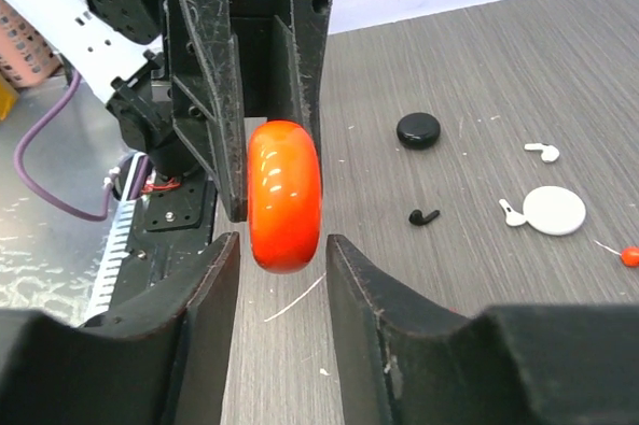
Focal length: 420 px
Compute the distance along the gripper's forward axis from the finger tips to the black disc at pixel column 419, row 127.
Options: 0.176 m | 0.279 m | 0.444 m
0.279 m
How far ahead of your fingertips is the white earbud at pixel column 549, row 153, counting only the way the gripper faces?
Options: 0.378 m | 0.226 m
0.226 m
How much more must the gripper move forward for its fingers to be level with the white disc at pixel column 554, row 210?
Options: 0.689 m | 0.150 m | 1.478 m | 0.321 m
0.150 m
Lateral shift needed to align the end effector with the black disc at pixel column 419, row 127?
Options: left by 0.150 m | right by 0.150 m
right by 0.150 m
